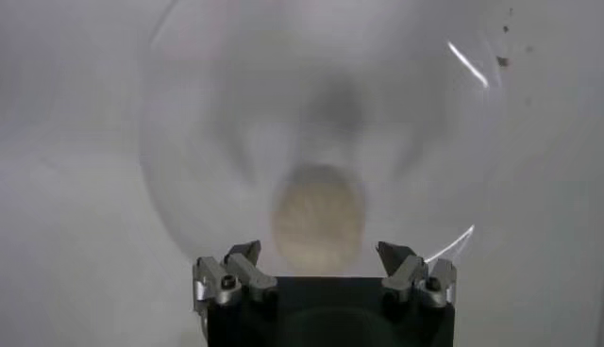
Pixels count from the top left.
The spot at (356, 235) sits 11.5 inches from the camera.
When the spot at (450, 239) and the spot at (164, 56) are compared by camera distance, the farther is the spot at (450, 239).
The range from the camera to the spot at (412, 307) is 5.6 inches.
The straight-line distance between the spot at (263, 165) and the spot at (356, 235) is 4.3 inches.
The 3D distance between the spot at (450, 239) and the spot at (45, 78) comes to 15.3 inches.
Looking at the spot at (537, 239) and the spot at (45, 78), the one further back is the spot at (537, 239).
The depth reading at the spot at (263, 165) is 10.8 inches.
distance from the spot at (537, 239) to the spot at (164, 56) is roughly 15.5 inches
